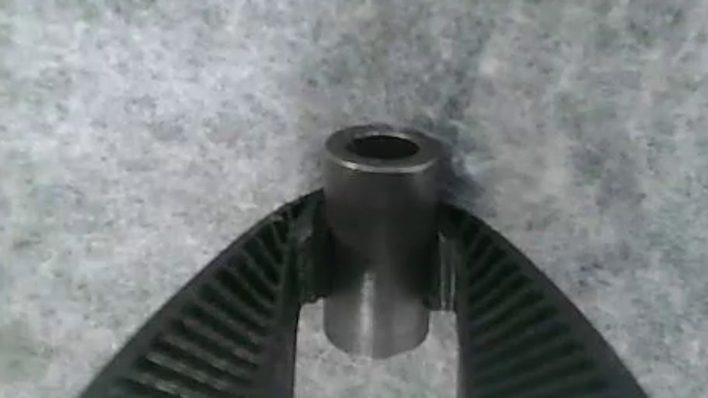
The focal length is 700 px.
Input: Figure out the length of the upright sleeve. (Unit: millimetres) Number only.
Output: 38
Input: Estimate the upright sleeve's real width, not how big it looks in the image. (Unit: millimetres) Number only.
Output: 17
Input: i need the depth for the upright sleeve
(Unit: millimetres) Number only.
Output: 111
